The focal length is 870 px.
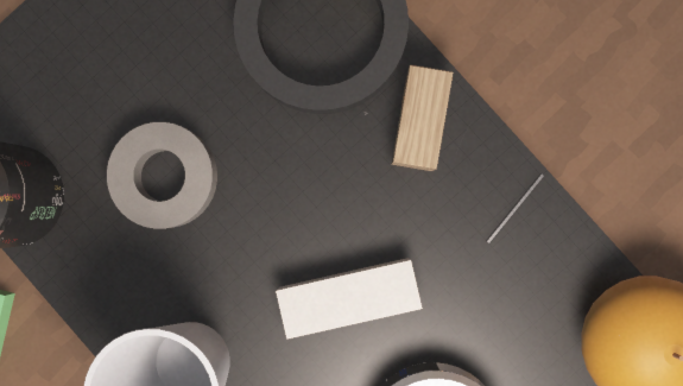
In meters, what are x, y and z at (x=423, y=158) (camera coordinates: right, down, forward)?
(0.047, -0.020, 0.507)

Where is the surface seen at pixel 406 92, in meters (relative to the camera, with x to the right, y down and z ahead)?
(0.038, -0.059, 0.508)

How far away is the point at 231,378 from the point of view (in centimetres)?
54.1

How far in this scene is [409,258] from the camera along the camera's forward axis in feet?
1.77

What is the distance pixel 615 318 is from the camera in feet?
1.57

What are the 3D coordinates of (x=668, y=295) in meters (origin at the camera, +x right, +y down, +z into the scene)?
(0.177, 0.055, 0.479)

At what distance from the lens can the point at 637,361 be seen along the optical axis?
0.47 m

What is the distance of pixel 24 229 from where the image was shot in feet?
1.61

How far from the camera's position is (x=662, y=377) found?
46.7 cm

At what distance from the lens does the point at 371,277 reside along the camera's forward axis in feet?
1.69

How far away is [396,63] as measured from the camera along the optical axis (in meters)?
0.52

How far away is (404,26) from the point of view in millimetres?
518
